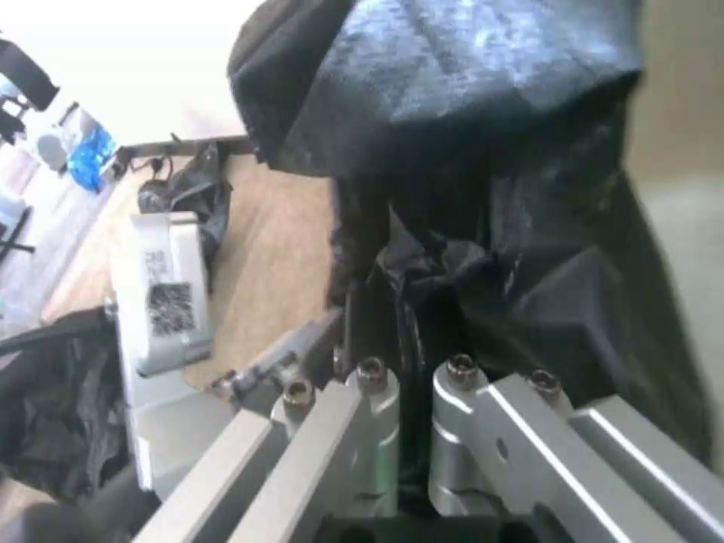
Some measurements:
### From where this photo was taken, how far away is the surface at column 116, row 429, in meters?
0.759 m

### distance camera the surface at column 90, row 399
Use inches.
30.4 in

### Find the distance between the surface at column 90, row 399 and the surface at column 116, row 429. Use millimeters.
79 mm

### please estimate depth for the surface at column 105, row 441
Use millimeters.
750 mm

